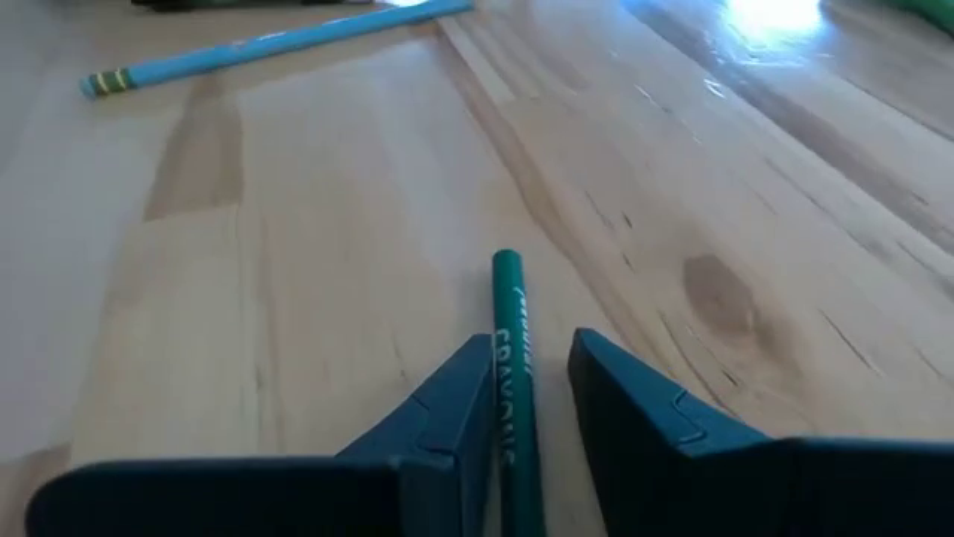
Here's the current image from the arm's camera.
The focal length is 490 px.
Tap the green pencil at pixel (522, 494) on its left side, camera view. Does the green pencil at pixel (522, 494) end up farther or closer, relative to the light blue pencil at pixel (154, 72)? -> farther
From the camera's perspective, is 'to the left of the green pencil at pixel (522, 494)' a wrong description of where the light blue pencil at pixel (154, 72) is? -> no
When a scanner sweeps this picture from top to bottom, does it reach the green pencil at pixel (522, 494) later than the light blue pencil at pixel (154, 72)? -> yes
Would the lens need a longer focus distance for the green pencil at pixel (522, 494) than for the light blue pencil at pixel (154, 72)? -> no
